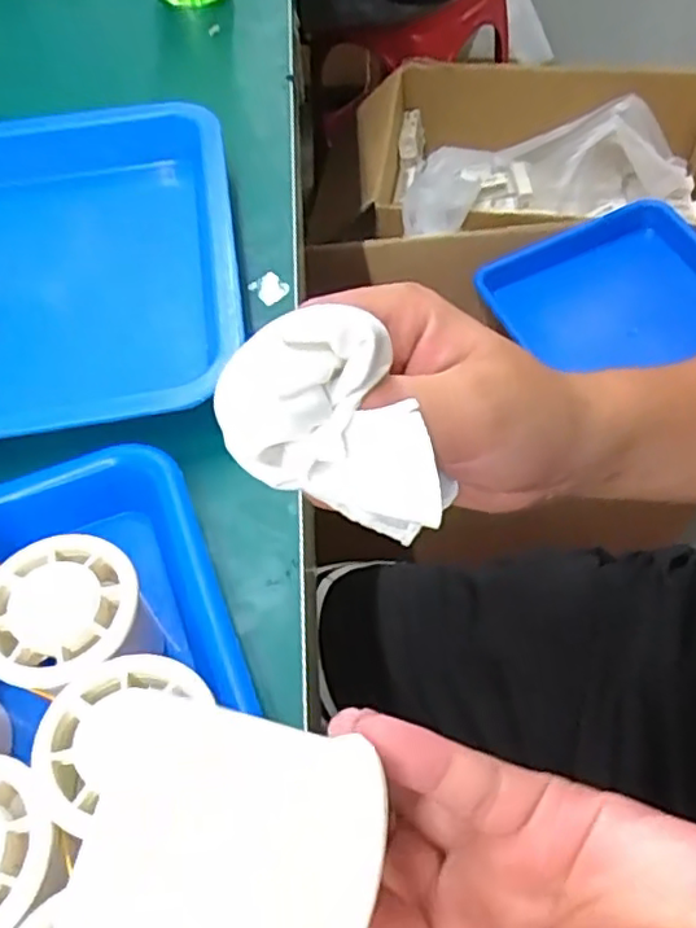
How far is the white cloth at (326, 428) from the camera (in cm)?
20.7
